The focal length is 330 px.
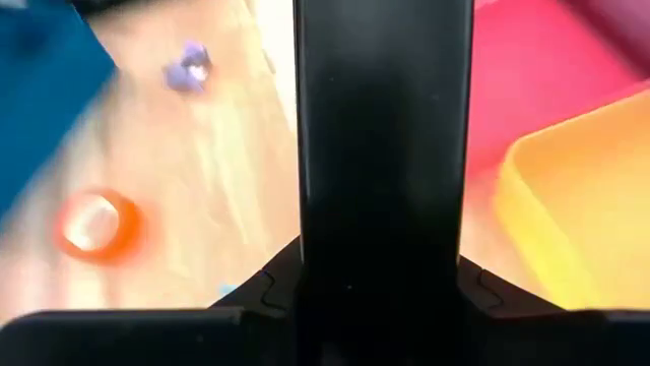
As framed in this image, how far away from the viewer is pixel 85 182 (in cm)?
32.9

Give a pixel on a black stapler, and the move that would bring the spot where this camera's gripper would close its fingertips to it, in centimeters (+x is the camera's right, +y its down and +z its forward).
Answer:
(384, 153), offset (0.0, -2.5, -4.7)

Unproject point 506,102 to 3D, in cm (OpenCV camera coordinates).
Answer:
(16.2, -7.4, 29.3)

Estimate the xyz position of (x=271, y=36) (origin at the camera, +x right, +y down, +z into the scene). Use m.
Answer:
(-0.062, -0.171, 0.375)

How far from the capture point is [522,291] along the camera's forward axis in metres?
0.064

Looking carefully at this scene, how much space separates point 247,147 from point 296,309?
27.0 centimetres

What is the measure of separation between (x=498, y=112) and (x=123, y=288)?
14.12 inches

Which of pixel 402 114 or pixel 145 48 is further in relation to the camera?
pixel 145 48

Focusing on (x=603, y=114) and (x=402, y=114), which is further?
(x=603, y=114)

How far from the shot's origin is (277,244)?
27.2 centimetres

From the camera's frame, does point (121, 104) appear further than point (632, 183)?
Yes

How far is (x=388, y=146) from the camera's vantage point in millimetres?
61

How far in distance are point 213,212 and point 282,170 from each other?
7.2cm

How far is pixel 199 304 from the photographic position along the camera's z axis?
0.859ft

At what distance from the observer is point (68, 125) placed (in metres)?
0.352

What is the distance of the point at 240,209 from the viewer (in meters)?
0.291

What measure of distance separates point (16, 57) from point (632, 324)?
520 mm

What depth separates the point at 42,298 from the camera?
0.284 metres
